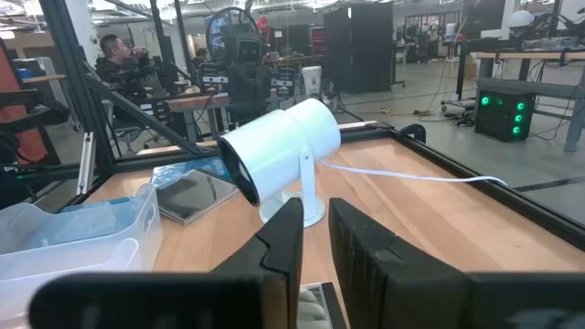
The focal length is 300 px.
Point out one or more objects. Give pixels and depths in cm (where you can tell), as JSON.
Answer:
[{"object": "person", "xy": [120, 58]}, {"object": "box", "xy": [503, 110], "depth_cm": 311.9}]

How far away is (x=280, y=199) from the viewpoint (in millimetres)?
512

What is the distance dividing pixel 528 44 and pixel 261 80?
3.836 meters

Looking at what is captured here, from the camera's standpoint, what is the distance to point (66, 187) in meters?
0.739

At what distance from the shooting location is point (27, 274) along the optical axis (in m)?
0.297

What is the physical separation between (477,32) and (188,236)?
14.422 feet

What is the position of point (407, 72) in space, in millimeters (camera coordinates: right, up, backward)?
(1851, 1489, -4791)

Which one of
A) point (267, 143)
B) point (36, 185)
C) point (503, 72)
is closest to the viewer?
point (267, 143)

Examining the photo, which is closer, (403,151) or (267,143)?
(267,143)

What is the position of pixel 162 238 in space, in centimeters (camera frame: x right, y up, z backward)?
(-19.2, -10.9, -43.6)

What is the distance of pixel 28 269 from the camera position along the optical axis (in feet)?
0.970

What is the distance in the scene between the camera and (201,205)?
519 mm

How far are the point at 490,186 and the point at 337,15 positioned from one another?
436.7cm

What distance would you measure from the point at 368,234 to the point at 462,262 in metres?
0.326

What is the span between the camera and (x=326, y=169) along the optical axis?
650mm

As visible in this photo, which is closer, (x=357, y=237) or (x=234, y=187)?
(x=357, y=237)

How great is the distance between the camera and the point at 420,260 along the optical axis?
0.063 metres

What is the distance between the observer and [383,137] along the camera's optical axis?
0.812 m
